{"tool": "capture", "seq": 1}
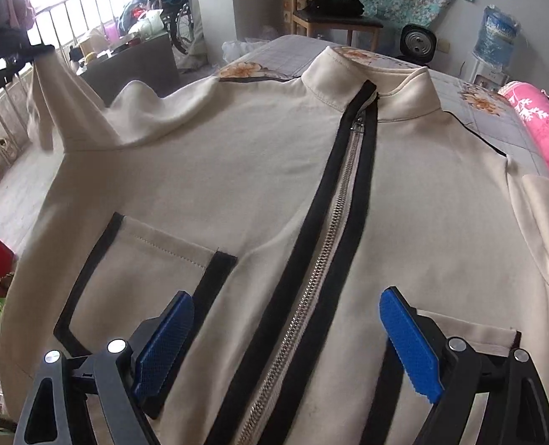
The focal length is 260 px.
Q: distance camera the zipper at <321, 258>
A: 0.175 meters
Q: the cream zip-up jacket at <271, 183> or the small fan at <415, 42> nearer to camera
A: The cream zip-up jacket
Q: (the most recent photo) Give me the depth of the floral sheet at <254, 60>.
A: 0.398 meters
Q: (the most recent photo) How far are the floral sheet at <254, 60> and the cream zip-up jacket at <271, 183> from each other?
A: 0.318 meters
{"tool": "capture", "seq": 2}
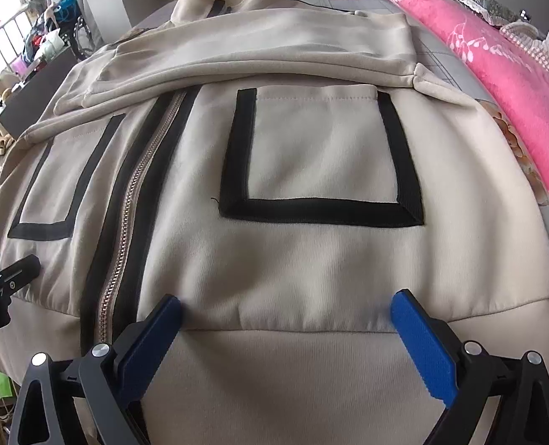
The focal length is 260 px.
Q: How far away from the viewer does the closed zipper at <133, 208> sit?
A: 0.144 meters
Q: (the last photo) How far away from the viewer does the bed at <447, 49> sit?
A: 0.220 meters
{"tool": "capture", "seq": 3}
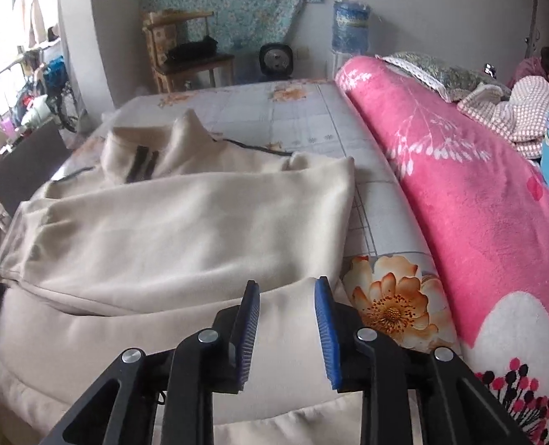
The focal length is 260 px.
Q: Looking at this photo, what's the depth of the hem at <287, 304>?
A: 0.169 meters
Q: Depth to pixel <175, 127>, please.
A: 0.318 meters
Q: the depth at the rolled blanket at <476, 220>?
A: 0.205 meters
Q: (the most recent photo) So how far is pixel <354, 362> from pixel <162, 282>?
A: 0.165 meters
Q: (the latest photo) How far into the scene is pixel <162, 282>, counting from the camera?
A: 0.188 meters
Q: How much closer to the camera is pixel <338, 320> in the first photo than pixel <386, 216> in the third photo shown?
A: 0.088 meters
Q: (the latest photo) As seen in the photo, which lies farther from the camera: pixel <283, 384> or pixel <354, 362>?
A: Pixel <283, 384>
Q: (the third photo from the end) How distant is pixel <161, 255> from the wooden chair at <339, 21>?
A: 1.288 meters
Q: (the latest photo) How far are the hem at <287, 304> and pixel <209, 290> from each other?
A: 0.056 meters
